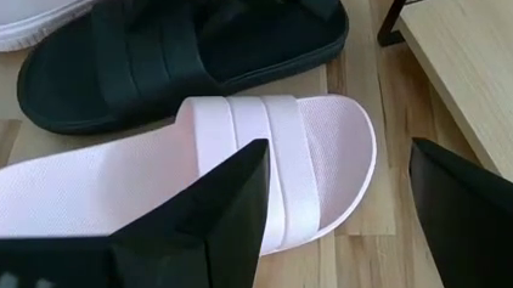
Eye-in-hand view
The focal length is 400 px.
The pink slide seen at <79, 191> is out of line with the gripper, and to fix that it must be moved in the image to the right.
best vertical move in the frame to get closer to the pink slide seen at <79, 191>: down
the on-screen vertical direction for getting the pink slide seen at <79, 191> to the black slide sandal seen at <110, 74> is up
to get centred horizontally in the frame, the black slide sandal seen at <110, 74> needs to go right.
